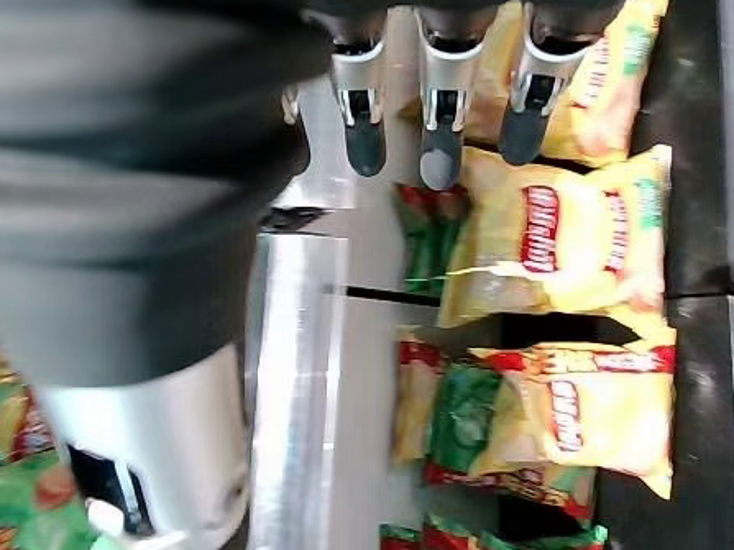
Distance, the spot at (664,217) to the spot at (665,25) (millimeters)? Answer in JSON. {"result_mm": 198}
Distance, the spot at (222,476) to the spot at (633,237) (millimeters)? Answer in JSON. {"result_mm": 500}
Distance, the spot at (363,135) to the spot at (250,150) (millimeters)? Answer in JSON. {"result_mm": 137}
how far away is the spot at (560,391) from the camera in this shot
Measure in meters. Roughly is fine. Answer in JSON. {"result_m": 0.47}
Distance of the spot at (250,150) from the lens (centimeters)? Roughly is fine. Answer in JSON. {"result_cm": 6}
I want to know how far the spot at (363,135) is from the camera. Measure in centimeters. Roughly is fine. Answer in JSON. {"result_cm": 19}
